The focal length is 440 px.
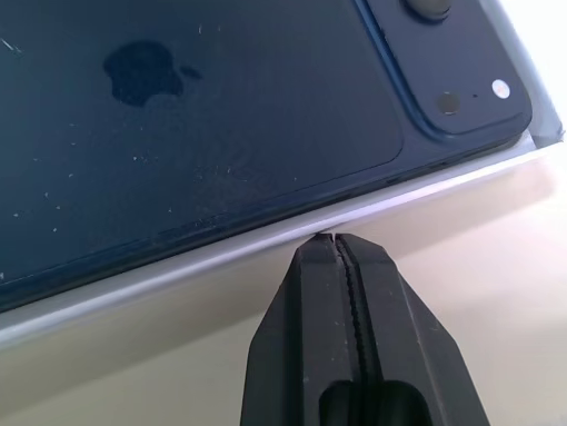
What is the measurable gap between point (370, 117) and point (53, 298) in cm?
7.9

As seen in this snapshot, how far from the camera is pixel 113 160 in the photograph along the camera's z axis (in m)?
0.090

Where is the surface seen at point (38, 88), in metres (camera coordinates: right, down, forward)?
(-0.050, -0.025, 0.090)

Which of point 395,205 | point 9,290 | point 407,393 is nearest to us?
point 407,393

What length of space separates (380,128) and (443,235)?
0.040 meters

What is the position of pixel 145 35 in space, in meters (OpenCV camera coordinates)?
(-0.030, -0.039, 0.096)

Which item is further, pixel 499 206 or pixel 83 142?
pixel 499 206

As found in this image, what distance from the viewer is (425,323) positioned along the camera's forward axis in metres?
0.068

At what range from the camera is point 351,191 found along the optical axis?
0.328 feet

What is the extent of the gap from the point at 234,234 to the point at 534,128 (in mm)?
94

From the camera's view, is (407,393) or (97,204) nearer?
(407,393)

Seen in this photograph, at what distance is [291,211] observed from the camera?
3.78 inches

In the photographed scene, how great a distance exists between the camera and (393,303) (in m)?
0.068

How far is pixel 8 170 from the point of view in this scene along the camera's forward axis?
3.33 inches

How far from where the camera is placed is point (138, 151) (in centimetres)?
9.1

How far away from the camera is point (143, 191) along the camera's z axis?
0.291ft

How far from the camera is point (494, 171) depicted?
11.7 cm

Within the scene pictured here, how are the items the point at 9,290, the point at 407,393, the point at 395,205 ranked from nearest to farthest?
the point at 407,393
the point at 9,290
the point at 395,205

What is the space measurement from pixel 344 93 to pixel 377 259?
0.149ft

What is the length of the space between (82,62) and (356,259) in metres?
0.070

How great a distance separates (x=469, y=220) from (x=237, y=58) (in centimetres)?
8.2

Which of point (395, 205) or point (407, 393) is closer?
point (407, 393)

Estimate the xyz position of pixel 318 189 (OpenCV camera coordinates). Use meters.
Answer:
(0.008, -0.005, 0.097)
